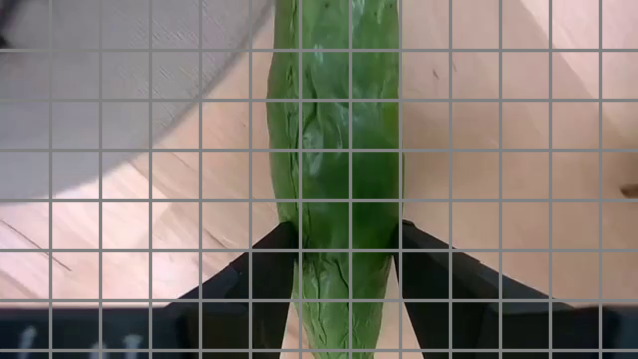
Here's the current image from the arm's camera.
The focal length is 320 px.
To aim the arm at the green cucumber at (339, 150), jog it 6 millimetres to the left and 32 millimetres up.
